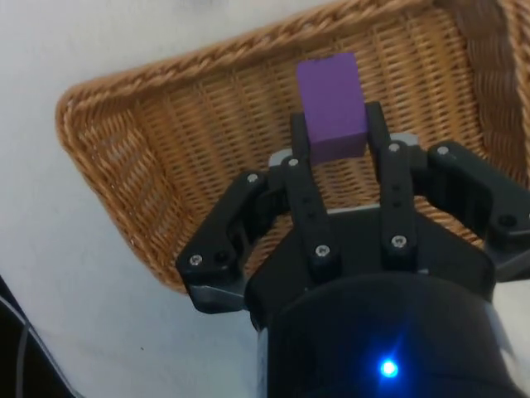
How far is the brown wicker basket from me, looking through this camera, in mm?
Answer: 393 millimeters.
